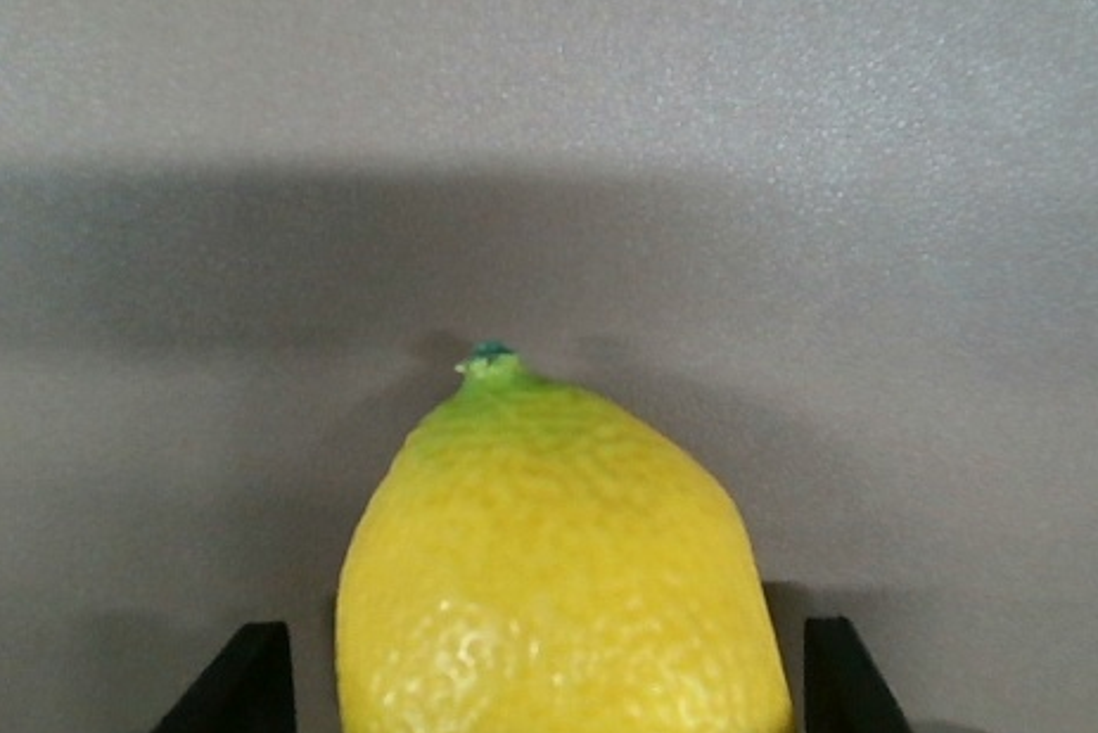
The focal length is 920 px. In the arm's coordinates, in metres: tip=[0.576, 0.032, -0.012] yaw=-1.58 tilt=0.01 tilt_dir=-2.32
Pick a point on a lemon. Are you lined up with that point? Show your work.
Lemon: pixel (544, 608)
Where the gripper would land: (550, 636)
Gap right in the image: about 0.004 m
Gap up in the image: about 0.033 m
Image right, in the arm's axes = (cos(yaw), sin(yaw)) = (cos(-1.58), sin(-1.58)) = (-0.009, -1.000)
Image up, in the arm's axes = (-sin(yaw), cos(yaw)) = (1.000, -0.009)
Move = gap right * image right + gap up * image up = 0.004 * (-0.009, -1.000) + 0.033 * (1.000, -0.009) = (0.033, -0.004) m
Goal = tip + move = (0.576, 0.032) + (0.033, -0.004) = (0.609, 0.028) m
Length of the move = sqrt(0.033^2 + (-0.004)^2) = 0.033 m
Lined up (within 0.02 m)? 0.033 >= 0.02, so no
